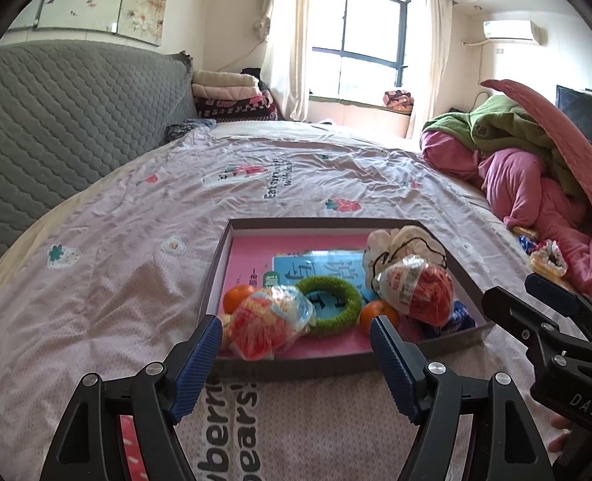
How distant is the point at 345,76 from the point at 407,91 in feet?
3.018

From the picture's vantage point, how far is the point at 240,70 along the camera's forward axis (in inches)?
85.00

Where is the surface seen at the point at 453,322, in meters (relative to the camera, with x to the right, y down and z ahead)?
(0.154, 0.078, 0.195)

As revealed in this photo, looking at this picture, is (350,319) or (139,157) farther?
(139,157)

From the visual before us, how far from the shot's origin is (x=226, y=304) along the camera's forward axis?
0.217m

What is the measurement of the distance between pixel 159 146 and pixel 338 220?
3.601 feet

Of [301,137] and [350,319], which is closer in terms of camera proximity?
[350,319]

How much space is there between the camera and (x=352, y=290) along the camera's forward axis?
0.240 metres

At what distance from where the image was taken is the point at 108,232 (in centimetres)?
33.4

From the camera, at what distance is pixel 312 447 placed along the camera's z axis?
0.420ft

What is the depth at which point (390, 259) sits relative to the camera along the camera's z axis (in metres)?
0.262

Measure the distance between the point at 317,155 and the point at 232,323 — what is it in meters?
0.646

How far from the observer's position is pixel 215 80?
4.887ft

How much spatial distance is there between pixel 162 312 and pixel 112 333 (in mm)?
66

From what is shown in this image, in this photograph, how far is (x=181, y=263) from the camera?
0.293 metres

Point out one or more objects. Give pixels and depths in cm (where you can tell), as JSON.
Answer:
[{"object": "blue booklet", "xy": [322, 267], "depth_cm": 30.6}, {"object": "green ring", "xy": [329, 305]}, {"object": "white cloth pouch", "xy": [406, 245], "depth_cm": 26.0}, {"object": "grey tray", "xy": [286, 369], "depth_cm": 16.9}, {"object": "wrinkled quilt", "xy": [143, 283], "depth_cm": 25.2}]

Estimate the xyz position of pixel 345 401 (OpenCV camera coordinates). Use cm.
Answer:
(3.9, 12.6, 16.1)

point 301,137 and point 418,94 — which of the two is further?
point 418,94
